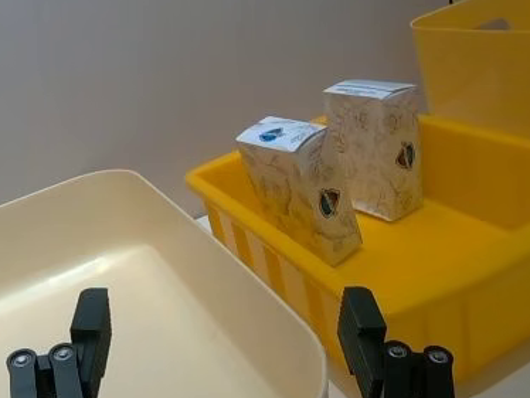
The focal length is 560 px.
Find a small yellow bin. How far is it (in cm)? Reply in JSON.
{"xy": [512, 244], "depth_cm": 25.3}
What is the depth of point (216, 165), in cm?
44.0
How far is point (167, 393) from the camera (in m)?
0.330
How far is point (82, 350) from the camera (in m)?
0.163
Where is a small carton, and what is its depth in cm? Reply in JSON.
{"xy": [295, 170], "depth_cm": 35.3}
